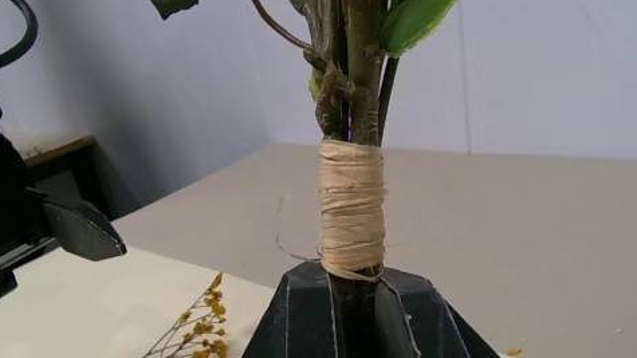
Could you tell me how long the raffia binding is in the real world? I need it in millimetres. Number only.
23
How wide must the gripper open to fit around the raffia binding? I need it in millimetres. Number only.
10
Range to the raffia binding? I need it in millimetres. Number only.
89
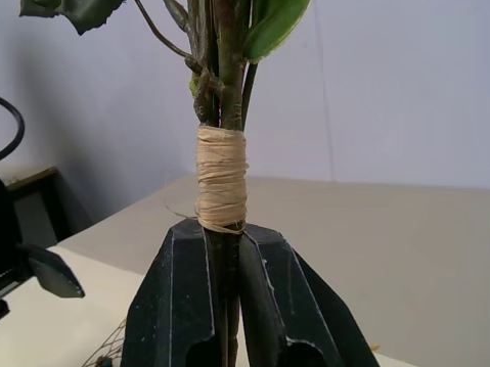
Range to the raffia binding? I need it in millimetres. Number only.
90
